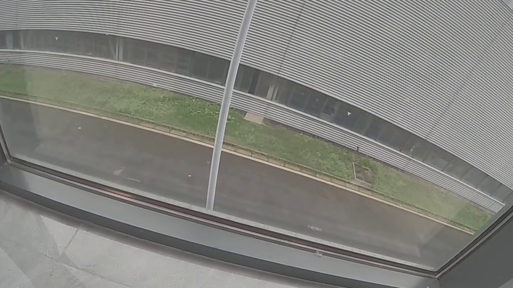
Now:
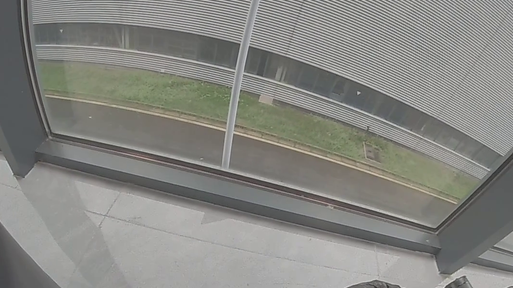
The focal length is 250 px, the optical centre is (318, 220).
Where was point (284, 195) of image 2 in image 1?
[264, 240]
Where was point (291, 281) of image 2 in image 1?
out of view
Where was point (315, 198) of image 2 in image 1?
[301, 244]
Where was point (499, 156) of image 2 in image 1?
[511, 195]
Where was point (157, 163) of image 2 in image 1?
[118, 200]
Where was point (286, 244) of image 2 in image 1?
out of view
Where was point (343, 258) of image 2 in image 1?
out of view
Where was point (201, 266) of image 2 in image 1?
out of view
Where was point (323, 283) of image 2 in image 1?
out of view
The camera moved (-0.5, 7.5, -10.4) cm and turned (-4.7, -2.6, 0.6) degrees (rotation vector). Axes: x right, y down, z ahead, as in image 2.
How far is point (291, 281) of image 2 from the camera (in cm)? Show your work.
In image 1: out of view, so can't triangulate
Depth ≈ 62.7 cm
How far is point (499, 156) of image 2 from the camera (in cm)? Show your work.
In image 1: (511, 195)
Lens distortion: too large to triangulate
Depth ≈ 63.4 cm
